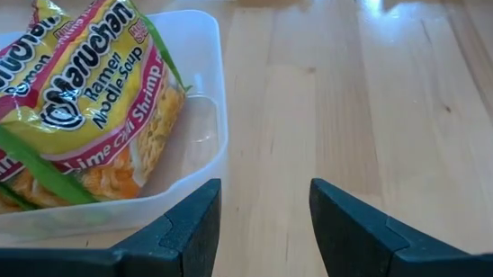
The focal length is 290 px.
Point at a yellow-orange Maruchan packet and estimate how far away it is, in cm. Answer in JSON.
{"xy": [94, 118], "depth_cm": 16.9}
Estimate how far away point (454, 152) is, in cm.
22.6
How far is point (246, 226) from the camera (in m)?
0.206
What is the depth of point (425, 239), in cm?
6.2
